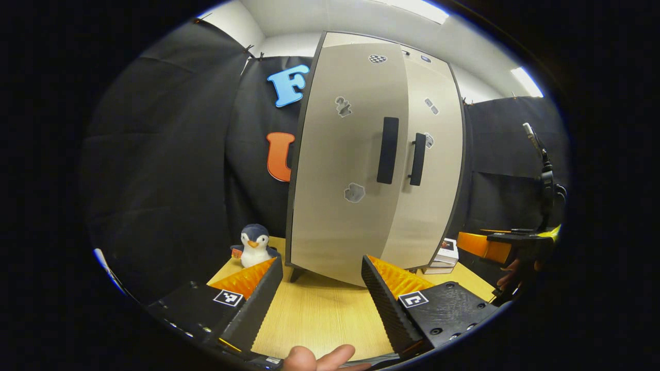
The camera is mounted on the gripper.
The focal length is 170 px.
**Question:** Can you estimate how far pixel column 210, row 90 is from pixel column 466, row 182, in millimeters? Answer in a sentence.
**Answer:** The Euclidean distance from pixel column 466, row 182 to pixel column 210, row 90 measures 1774 mm.

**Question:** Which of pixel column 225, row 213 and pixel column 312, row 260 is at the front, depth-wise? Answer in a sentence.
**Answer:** Measured from the camera, the closer of pixel column 225, row 213 and pixel column 312, row 260 is pixel column 312, row 260.

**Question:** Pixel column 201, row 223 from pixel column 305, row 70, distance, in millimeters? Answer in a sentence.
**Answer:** The 3D distance between pixel column 201, row 223 and pixel column 305, row 70 comes to 1169 mm.

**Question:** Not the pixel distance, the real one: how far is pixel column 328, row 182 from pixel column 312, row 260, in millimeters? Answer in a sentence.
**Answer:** A straight line from pixel column 328, row 182 to pixel column 312, row 260 would be 253 mm long.

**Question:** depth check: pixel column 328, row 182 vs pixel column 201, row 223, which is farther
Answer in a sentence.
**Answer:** For pixel column 328, row 182 versus pixel column 201, row 223, the deeper object is pixel column 201, row 223.

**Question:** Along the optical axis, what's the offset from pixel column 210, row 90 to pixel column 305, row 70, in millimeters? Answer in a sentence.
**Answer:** Taking pixel column 210, row 90 as the reference, pixel column 305, row 70 is farther away by 269 mm.

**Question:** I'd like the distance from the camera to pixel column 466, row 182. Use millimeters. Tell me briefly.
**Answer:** The depth at pixel column 466, row 182 is 950 mm.

